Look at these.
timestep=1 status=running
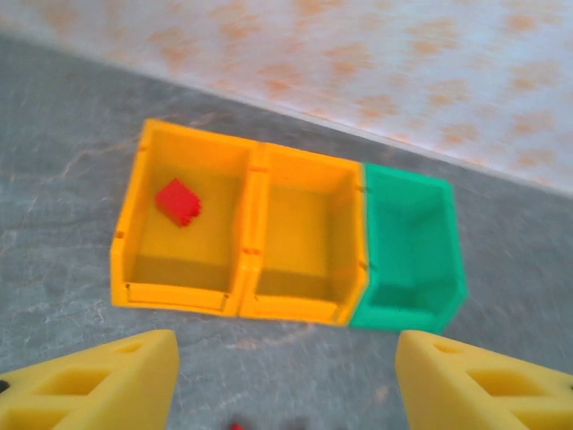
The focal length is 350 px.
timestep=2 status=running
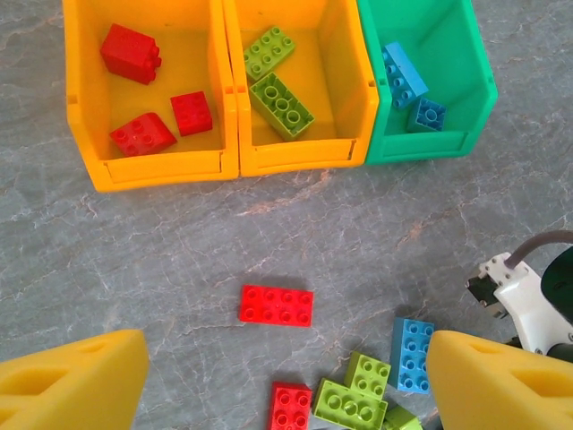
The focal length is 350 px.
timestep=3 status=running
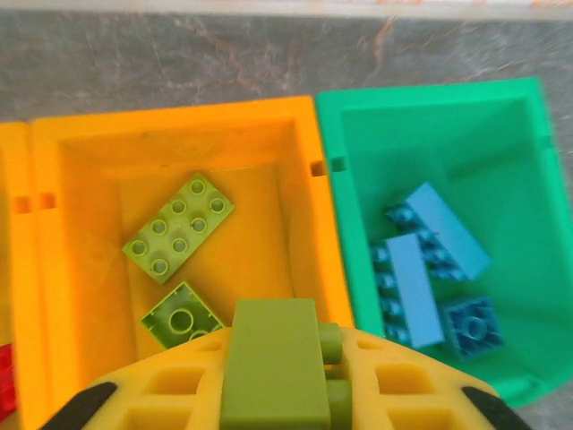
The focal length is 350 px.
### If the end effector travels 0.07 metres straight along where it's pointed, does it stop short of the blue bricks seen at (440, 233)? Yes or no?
yes

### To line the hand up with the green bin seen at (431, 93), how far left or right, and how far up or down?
0.070 metres to the right, 0.051 metres up

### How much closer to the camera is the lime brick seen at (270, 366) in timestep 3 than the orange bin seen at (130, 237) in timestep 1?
0.257 metres

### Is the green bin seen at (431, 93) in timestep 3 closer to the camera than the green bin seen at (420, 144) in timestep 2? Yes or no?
yes

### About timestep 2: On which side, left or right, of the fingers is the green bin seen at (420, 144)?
right

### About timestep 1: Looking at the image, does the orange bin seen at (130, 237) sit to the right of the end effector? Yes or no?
no

